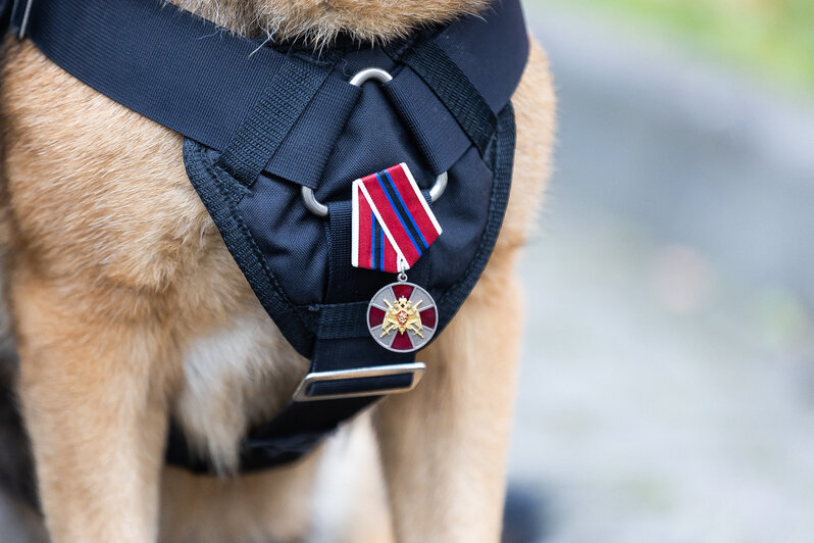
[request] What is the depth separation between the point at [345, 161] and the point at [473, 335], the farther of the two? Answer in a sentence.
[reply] The point at [473, 335] sits deeper in the scene than the point at [345, 161], by 11.0 cm.
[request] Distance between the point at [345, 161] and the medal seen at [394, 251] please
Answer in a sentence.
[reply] A string stretched from the point at [345, 161] to the medal seen at [394, 251] would measure 4.6 cm.
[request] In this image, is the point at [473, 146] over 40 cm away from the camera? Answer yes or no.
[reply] yes
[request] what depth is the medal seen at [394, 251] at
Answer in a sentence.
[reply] By my estimate, the medal seen at [394, 251] is 63.2 cm from the camera.
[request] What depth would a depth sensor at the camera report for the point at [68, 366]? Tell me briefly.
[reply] The camera depth at the point at [68, 366] is 66.8 cm.
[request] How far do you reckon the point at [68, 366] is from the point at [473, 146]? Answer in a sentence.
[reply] The real-world distance between the point at [68, 366] and the point at [473, 146] is approximately 22.1 cm.
